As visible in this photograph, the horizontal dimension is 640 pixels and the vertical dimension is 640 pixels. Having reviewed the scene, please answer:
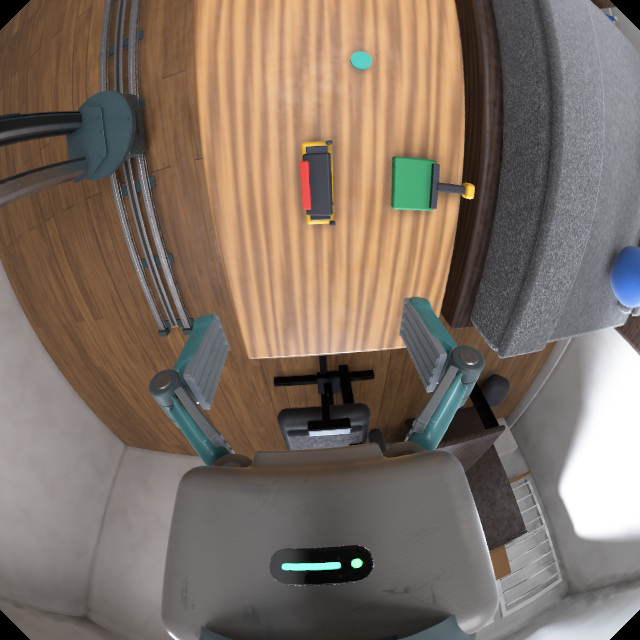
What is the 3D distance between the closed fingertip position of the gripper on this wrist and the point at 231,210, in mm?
497

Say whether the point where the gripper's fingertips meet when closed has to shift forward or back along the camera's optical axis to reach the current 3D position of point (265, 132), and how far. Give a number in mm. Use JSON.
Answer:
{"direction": "forward", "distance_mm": 292}

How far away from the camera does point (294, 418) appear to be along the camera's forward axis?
4.083 ft

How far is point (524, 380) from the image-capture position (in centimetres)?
219.8

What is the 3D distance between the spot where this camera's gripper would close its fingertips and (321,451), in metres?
0.084

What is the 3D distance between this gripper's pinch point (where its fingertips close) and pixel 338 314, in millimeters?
570

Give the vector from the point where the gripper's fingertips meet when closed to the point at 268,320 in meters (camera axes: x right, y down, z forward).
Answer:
(-0.137, 0.000, 0.567)

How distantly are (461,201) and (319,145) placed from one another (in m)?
0.919

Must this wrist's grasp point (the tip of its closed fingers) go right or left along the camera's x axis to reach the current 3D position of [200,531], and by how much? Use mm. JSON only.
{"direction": "left", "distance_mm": 21}

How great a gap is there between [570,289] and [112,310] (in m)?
2.645

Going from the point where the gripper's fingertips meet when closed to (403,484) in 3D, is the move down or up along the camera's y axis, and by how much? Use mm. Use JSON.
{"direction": "down", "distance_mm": 33}

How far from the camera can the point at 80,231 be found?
107.7cm

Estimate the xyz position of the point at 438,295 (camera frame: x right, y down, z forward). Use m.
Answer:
(0.336, -0.069, 0.682)

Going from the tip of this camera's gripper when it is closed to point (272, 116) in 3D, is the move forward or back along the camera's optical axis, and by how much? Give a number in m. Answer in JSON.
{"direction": "forward", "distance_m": 0.272}

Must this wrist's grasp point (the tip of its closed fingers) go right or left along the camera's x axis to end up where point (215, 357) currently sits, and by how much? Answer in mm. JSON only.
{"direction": "left", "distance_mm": 47}

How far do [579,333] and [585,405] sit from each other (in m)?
1.360

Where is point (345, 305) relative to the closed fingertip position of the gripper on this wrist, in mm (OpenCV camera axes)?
(72, -40, 551)

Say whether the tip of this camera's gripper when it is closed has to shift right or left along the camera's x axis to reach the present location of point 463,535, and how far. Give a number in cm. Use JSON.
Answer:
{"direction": "right", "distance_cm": 3.2}

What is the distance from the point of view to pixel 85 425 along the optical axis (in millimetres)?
2036

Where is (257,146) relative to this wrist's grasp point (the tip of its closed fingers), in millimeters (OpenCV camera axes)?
(-125, -361, 308)
